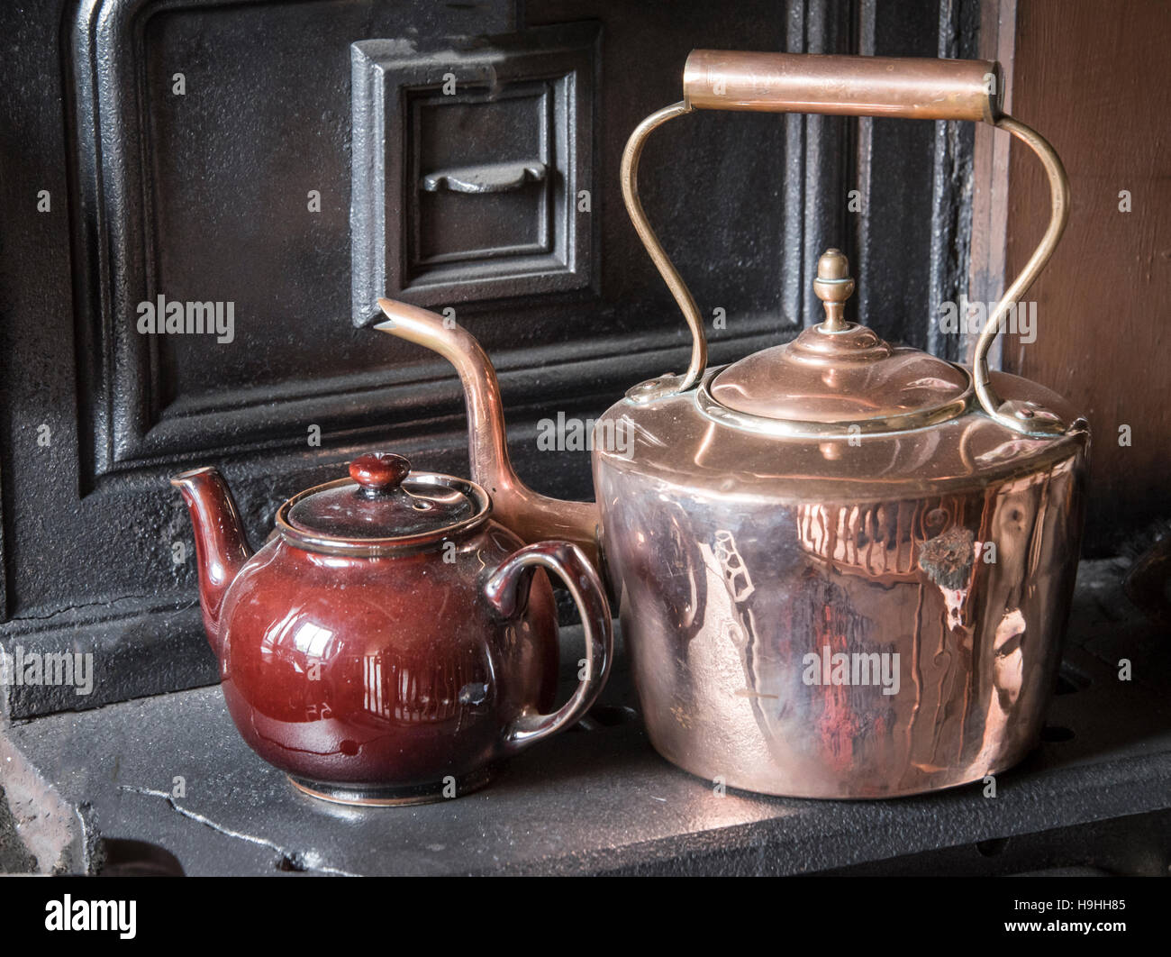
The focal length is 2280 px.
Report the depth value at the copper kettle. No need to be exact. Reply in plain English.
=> Relative to the camera, the copper kettle sits at a depth of 875 millimetres.
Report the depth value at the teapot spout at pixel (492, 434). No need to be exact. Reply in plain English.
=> Relative to the camera, the teapot spout at pixel (492, 434) sits at a depth of 1002 millimetres.
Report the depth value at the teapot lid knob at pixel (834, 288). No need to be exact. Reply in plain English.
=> Relative to the camera, the teapot lid knob at pixel (834, 288) sits at a depth of 935 millimetres.
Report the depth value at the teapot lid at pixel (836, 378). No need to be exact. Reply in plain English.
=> Relative to the camera, the teapot lid at pixel (836, 378) sits at a depth of 924 millimetres.
